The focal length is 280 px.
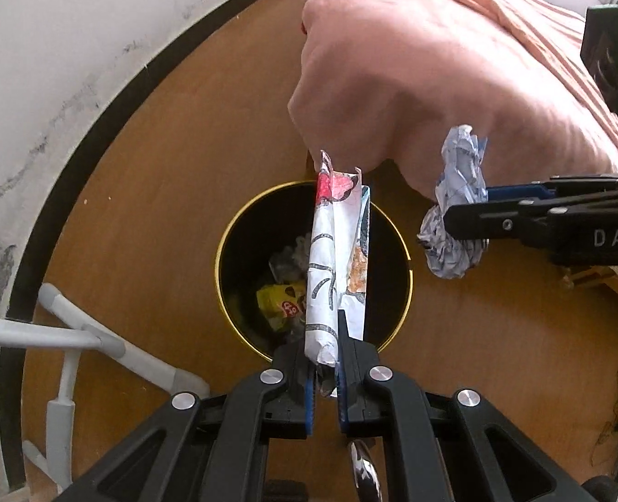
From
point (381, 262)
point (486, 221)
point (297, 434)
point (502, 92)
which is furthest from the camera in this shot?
point (381, 262)

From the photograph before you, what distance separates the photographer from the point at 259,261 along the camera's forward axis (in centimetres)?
48.4

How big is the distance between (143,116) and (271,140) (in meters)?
0.419

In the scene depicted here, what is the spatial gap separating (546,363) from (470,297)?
0.379m

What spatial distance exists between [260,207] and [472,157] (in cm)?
28.0

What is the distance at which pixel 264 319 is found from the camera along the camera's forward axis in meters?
0.478

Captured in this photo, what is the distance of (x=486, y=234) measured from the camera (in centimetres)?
11.8

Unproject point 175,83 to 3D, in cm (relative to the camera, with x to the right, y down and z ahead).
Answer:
(-43.2, -53.1, 71.0)

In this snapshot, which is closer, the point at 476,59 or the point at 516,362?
the point at 476,59

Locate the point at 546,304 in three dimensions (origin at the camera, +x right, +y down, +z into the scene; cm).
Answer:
(70.8, 16.1, 60.9)

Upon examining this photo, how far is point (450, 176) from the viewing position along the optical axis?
0.143m

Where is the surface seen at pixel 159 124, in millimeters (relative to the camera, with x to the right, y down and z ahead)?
(-424, -355, 657)

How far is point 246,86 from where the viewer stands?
2.363ft

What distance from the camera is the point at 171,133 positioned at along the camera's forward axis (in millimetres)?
651

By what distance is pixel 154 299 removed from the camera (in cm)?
52.7

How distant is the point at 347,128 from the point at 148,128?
2.026 feet

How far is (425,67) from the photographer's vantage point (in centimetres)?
24.4

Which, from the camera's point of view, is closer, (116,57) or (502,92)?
(502,92)

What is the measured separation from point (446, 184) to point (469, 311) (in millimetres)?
563

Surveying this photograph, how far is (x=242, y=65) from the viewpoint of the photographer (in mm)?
751

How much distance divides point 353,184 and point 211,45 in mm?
1012

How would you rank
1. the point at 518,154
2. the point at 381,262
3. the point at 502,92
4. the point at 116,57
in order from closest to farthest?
1. the point at 502,92
2. the point at 518,154
3. the point at 381,262
4. the point at 116,57

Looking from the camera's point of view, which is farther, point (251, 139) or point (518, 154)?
point (251, 139)
